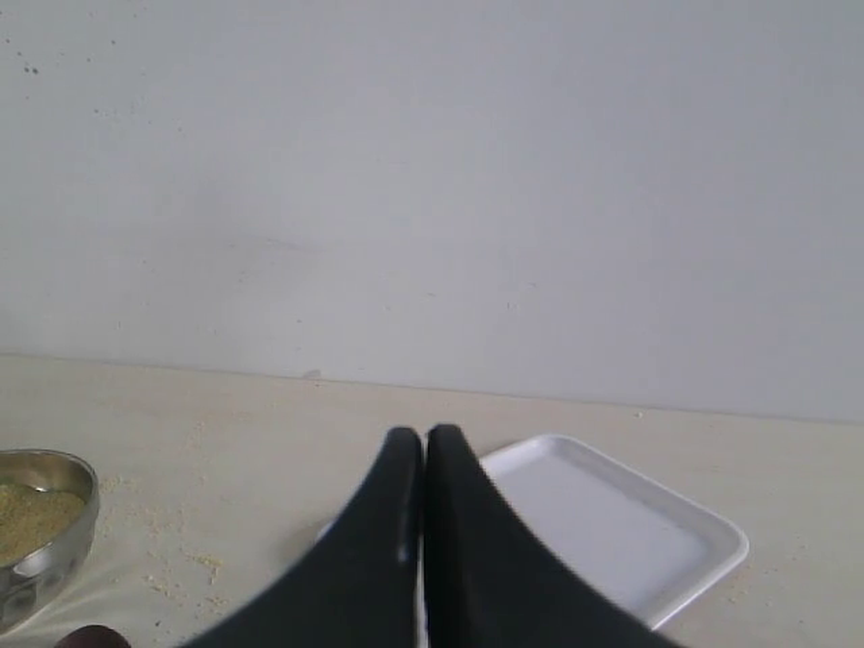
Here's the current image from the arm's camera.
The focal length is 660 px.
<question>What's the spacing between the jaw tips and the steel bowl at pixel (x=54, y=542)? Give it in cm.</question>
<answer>roughly 34.0 cm</answer>
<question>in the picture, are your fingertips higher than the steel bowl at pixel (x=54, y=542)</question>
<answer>yes</answer>
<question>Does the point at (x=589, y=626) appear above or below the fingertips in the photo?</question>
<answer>below</answer>
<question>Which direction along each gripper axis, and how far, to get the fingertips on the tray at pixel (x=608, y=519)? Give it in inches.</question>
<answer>right 5.5 in, down 10.5 in, forward 12.4 in</answer>
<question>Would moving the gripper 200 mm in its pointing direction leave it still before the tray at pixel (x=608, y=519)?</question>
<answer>yes</answer>
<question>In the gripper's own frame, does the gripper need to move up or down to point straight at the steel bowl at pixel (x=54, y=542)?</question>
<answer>down</answer>
